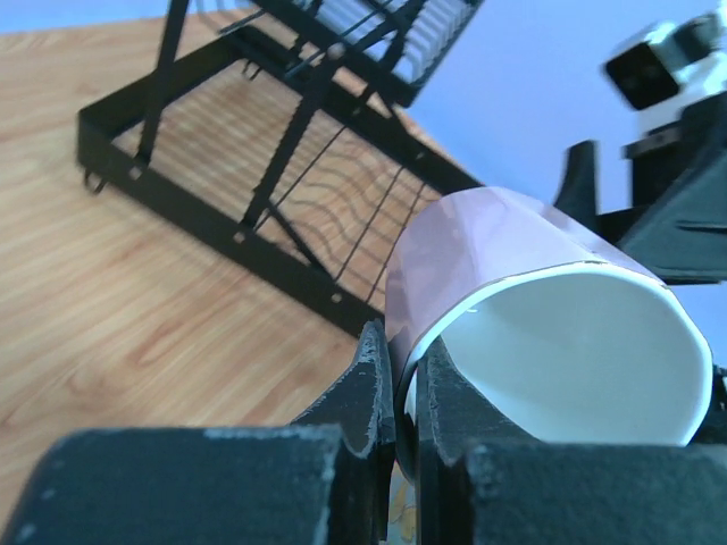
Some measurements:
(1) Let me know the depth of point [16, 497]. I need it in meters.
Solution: ~0.311 meters
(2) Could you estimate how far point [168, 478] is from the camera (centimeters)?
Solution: ~3.4 centimeters
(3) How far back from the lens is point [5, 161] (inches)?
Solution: ~17.0 inches
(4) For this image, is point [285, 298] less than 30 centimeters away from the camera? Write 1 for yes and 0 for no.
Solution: 0
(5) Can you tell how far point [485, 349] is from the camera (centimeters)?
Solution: ~16.3 centimeters
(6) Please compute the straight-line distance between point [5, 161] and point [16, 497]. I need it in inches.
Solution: ~10.7 inches
